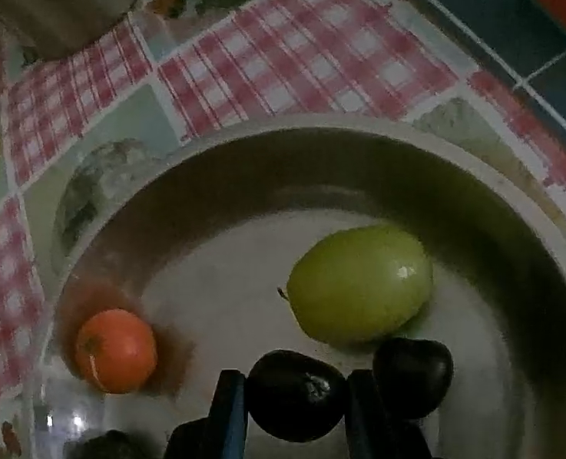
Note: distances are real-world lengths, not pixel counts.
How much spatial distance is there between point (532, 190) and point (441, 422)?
9.8cm

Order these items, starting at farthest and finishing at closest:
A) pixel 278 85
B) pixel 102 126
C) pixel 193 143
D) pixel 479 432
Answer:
pixel 102 126 > pixel 278 85 > pixel 193 143 > pixel 479 432

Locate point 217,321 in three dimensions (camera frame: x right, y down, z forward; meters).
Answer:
(-0.028, 0.039, 0.197)

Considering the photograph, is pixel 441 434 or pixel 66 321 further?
pixel 66 321

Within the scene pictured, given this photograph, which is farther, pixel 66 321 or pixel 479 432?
pixel 66 321

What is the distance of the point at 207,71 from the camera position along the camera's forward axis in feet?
0.825

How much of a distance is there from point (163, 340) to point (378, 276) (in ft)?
0.350

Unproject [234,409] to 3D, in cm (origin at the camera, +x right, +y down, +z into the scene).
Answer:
(-1.1, 4.1, 10.2)

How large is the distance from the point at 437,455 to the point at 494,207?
0.090 metres

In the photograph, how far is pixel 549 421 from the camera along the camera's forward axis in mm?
130

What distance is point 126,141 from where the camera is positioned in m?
0.255

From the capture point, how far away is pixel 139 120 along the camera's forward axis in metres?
0.257

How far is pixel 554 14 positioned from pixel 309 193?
0.490 feet

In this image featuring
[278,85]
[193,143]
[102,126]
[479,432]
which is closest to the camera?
[479,432]

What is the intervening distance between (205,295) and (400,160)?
100mm

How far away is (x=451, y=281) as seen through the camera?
0.546ft

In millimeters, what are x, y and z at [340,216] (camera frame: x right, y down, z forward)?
(23, -5, 190)

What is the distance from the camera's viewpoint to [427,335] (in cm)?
16.5

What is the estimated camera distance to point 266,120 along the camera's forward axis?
0.186 m

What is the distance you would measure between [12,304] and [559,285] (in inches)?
10.98

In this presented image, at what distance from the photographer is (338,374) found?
0.371 feet

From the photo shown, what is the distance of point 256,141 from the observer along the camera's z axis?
0.186 m

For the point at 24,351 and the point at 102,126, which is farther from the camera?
the point at 102,126
